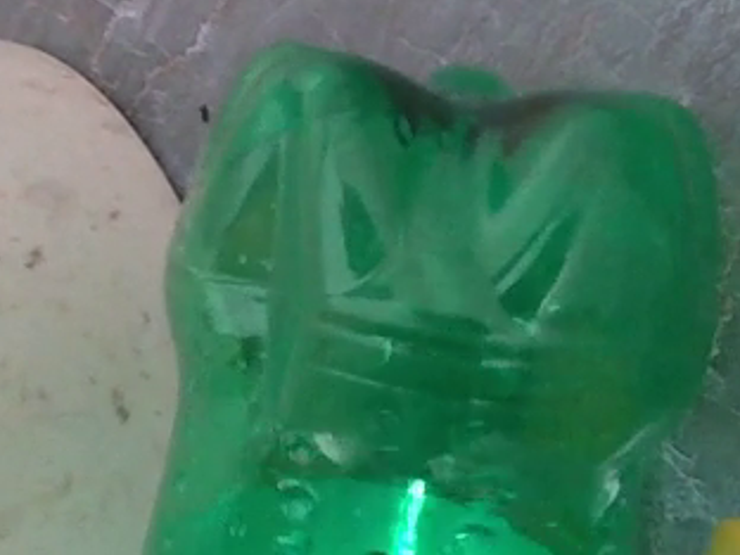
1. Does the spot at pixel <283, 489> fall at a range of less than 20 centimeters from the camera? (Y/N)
Y.
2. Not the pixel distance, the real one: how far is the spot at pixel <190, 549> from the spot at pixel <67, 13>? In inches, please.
6.0 inches.
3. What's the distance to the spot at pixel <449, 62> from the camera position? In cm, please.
14.2 centimeters.
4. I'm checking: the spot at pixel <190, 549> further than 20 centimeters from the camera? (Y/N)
N.
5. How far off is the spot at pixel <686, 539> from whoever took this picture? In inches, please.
4.9 inches.
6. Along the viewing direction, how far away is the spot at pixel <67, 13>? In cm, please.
21.0 centimeters.
